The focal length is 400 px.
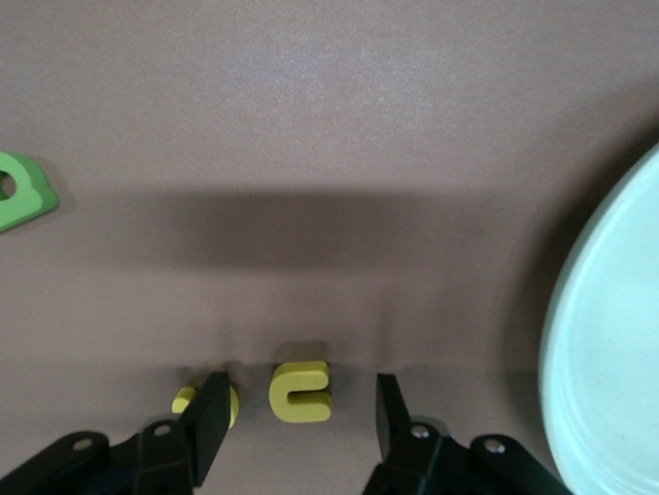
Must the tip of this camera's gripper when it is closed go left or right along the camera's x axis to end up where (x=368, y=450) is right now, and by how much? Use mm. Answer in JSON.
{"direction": "right", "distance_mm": 26}

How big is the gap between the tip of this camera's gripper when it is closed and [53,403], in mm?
108

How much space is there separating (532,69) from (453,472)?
0.428ft

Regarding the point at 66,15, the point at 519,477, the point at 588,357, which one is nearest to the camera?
the point at 519,477

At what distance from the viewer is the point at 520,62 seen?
0.136m

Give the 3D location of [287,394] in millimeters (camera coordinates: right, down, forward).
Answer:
(-18, 57, 157)

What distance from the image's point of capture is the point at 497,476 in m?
0.094

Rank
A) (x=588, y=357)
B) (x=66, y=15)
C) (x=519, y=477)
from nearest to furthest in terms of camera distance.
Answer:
(x=519, y=477)
(x=66, y=15)
(x=588, y=357)

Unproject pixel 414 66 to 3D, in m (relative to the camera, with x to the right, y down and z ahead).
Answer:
(0.028, -0.063, 0.137)

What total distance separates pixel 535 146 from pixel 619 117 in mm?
30

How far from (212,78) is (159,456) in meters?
0.119

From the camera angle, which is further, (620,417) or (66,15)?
(620,417)

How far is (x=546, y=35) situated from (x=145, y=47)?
0.137 metres

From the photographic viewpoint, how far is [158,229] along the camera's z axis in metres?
0.150

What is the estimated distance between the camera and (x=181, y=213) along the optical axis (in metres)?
0.149

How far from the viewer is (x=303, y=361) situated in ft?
0.533

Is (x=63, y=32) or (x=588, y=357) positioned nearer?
(x=63, y=32)

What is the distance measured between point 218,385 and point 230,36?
4.78 inches

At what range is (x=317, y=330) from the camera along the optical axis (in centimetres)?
15.9

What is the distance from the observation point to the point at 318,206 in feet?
0.485

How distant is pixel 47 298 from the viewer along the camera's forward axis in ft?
0.515

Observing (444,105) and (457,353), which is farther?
(457,353)

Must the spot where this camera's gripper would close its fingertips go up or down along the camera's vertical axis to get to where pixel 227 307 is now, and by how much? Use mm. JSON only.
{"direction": "up", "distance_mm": 37}

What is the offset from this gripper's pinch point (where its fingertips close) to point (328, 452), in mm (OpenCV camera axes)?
(9, 29, 9)

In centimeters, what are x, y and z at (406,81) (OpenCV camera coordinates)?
(2.6, -5.8, 13.8)

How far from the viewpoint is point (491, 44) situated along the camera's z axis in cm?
13.5

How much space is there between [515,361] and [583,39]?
120 millimetres
